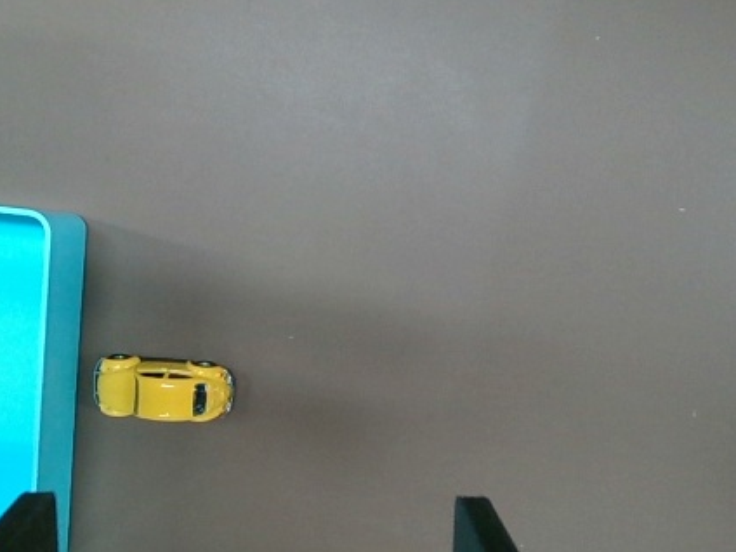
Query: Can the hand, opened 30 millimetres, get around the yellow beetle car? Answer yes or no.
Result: no
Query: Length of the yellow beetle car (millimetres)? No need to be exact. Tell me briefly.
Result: Around 109 millimetres long.
